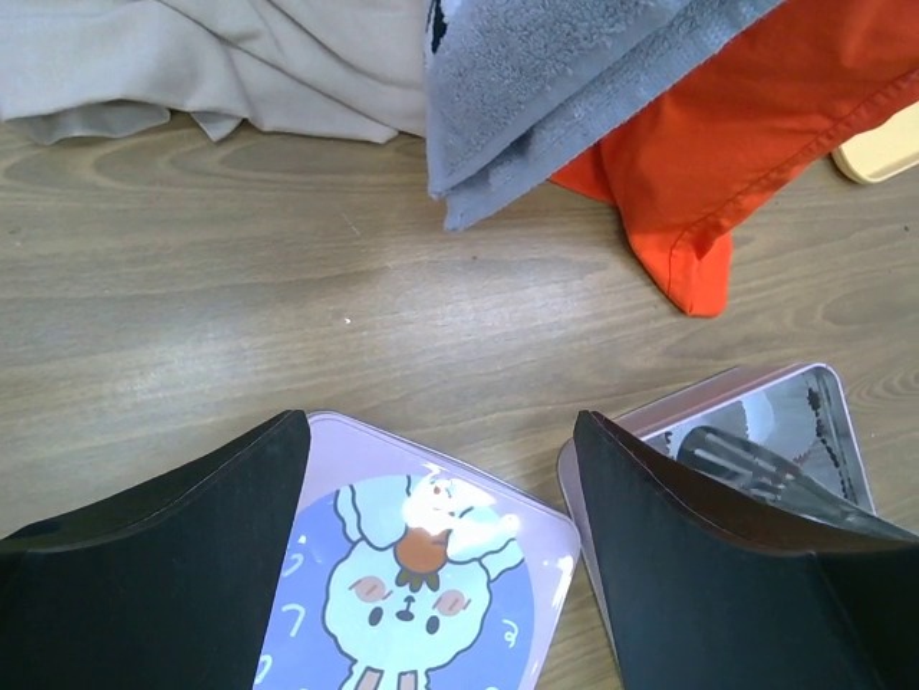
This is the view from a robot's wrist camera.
is the gripper left of the grey towel seen at 532,78? Reply YES or NO.
=> YES
Which way across the photo must the beige cloth seen at 91,68 be dragged so that it reaches the grey towel seen at 532,78? Answer right or left.
=> Right
Does moving the beige cloth seen at 91,68 to where the grey towel seen at 532,78 is mean moving it farther from the camera or closer to the camera?
=> Closer
